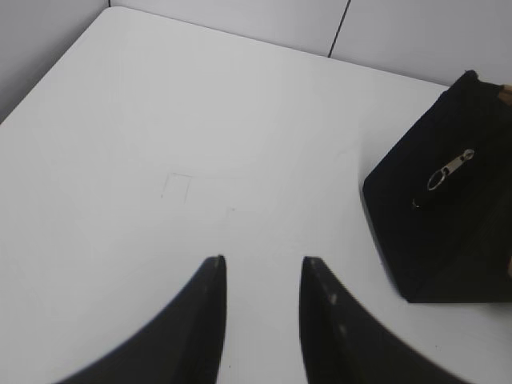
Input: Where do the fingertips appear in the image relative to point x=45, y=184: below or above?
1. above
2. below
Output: 2
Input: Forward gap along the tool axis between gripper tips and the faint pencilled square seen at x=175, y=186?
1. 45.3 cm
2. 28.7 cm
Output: 2
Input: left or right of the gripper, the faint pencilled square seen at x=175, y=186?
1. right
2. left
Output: 2
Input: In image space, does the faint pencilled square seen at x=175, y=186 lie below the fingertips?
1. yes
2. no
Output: 2
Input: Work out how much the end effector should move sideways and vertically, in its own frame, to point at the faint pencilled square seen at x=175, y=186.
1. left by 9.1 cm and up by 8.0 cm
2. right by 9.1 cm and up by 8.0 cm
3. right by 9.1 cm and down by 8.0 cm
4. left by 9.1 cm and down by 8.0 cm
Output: 4
